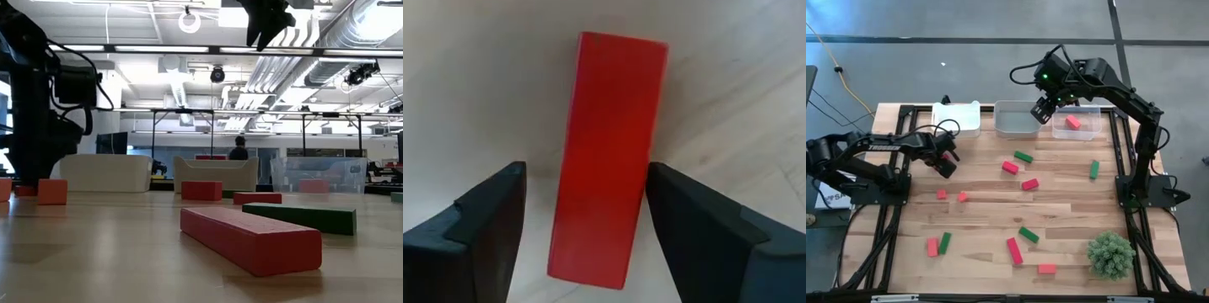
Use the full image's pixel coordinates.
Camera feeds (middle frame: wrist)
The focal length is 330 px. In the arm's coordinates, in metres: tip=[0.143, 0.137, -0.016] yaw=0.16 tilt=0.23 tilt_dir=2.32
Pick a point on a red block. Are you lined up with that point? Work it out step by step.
Red block: pixel (606, 155)
Where the gripper would land: (592, 179)
Gap right in the picture ≈ 0.004 m
Gap up in the picture ≈ 0.012 m
Picture right, in the arm's axes = (cos(yaw), sin(yaw)) = (cos(0.16), sin(0.16)) = (0.987, 0.159)
Picture up, in the arm's axes = (-sin(yaw), cos(yaw)) = (-0.159, 0.987)
Move = gap right × picture right + gap up × picture up = 0.004 × (0.987, 0.159) + 0.012 × (-0.159, 0.987) = (0.002, 0.012) m
New position = tip + move = (0.143, 0.137) + (0.002, 0.012) = (0.145, 0.149) m
Length of the move = √(0.002² + 0.012²) = 0.012 m
Lined up (within 0.02 m)? 0.012 < 0.02, so yes
